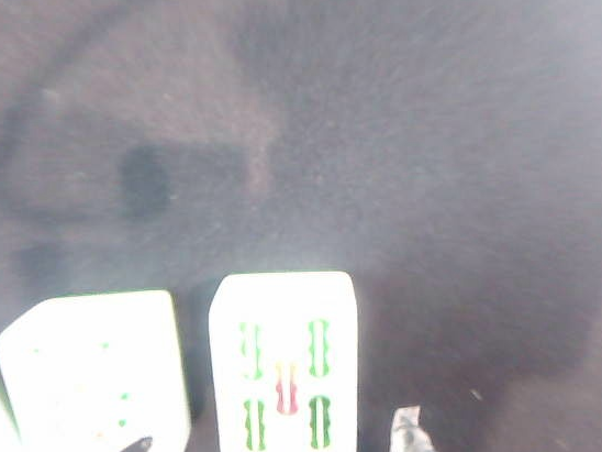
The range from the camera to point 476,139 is 12.1 cm.
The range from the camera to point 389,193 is 12.5 cm.
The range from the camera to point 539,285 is 13.1 cm.
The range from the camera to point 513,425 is 14.3 cm.
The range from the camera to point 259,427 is 11.9 cm.
